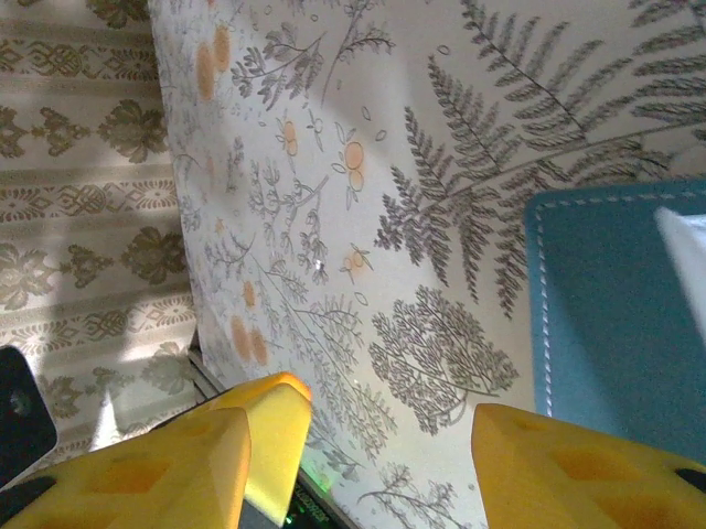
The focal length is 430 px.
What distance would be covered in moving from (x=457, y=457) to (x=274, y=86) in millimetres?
194

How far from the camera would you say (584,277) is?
9.7 cm

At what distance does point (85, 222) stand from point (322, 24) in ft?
1.318

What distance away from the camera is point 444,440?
0.526 feet

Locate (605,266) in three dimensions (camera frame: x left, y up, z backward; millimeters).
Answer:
(-54, 0, -93)

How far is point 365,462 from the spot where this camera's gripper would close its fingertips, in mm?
135

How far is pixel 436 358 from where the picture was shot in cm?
15.6

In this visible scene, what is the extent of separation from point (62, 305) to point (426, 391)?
0.452 m

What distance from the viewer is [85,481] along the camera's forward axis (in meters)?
0.063

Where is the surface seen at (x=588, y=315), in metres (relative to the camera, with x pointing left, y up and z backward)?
(-0.053, -0.012, -0.098)

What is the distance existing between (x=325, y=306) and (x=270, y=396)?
2.99 inches

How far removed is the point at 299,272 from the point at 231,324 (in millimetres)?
153

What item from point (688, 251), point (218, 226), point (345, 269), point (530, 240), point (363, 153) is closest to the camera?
point (688, 251)

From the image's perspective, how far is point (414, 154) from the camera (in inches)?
5.78

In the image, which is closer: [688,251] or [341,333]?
[688,251]

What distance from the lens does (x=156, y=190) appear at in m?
0.497

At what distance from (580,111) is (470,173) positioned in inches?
1.41

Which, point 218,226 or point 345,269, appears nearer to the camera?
point 345,269

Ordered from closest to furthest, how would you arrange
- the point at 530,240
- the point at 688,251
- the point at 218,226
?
the point at 688,251 < the point at 530,240 < the point at 218,226

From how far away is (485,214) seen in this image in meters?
0.127

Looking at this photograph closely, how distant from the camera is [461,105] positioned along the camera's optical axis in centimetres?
12.7

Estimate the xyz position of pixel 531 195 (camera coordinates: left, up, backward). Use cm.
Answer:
(-4.6, 1.8, -11.3)

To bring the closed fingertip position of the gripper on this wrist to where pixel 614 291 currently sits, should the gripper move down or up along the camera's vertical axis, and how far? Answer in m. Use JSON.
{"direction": "up", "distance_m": 0.030}

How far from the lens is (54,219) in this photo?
17.56 inches

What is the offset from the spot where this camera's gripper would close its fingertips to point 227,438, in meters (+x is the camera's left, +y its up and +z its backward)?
(0.025, 0.003, 0.013)

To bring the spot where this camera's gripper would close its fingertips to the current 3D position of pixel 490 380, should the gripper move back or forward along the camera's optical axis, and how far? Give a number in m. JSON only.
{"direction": "forward", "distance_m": 0.043}

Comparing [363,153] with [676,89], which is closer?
[676,89]
